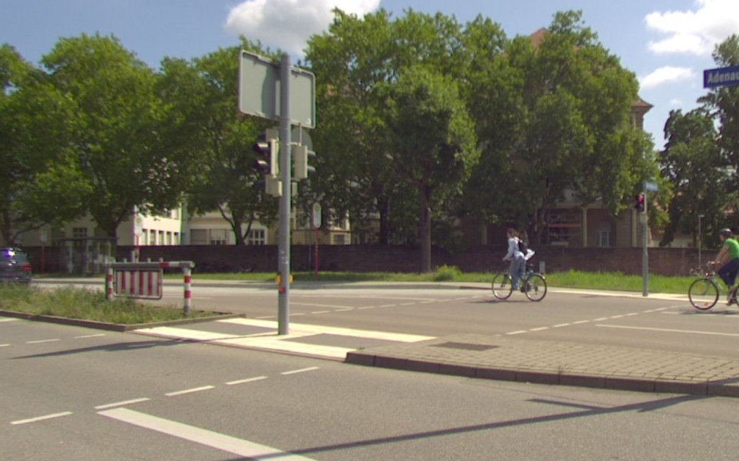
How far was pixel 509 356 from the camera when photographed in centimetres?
866

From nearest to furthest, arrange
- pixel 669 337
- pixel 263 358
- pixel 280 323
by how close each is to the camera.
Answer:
pixel 263 358
pixel 669 337
pixel 280 323

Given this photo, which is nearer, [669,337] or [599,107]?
[669,337]

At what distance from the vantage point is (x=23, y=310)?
57.2ft

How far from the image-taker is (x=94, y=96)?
2266 inches

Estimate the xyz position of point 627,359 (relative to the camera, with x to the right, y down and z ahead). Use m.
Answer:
(2.99, 1.46, 8.02)

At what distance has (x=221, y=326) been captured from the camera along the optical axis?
46.9 feet

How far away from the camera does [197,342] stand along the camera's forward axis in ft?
39.5

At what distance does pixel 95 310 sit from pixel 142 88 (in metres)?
45.3

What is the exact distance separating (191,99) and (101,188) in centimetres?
1017

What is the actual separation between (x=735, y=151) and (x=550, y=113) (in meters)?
29.9

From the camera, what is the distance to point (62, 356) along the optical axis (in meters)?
11.2

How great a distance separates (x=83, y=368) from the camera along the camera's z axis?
9.94 meters

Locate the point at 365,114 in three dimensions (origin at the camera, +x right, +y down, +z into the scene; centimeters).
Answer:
(-10, -741, 4805)

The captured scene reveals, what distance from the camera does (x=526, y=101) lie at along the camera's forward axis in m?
56.4

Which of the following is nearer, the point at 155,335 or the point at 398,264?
the point at 155,335

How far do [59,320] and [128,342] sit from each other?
431 centimetres

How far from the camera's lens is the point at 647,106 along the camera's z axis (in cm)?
6425

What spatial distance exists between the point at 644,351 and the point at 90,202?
6024 cm

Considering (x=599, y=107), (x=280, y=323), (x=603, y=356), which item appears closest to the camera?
(x=603, y=356)

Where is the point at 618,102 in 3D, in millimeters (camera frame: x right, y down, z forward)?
(17238, -8622, 48252)

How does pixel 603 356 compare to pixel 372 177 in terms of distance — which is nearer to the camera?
pixel 603 356

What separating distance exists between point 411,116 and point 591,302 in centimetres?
1737
